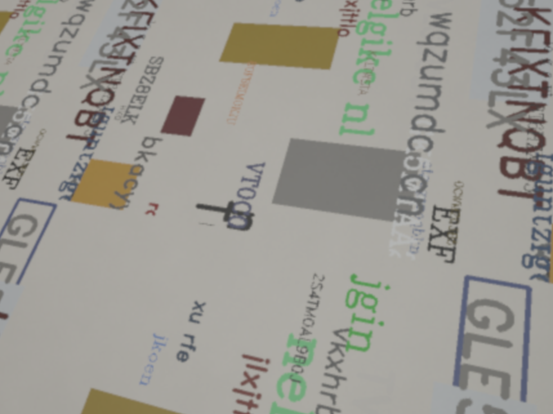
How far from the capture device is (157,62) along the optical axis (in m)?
0.345

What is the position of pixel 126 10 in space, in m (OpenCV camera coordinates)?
(-0.096, -0.125, 0.373)

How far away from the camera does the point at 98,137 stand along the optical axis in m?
0.320

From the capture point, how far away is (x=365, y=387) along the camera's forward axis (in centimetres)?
23.7

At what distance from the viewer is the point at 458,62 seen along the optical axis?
0.317m

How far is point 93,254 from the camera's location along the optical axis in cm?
28.1

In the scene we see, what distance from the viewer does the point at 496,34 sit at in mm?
324

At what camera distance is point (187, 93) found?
0.329 metres

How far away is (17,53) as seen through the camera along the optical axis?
1.200 feet

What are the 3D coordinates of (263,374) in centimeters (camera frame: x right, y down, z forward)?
(-0.6, 6.8, 24.3)

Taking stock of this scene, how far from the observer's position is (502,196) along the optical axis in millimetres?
274
